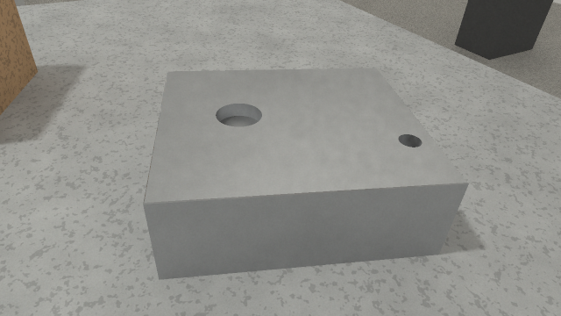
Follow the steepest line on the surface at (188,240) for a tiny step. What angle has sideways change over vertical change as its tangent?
0°
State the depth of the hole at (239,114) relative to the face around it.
9 millimeters
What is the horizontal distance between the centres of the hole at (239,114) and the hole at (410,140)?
101 millimeters
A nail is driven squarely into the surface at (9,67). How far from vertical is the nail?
90°
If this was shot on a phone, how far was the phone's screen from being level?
54°
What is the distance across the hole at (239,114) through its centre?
28 millimeters
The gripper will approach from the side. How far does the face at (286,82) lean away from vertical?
90°
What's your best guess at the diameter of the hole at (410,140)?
13 millimeters
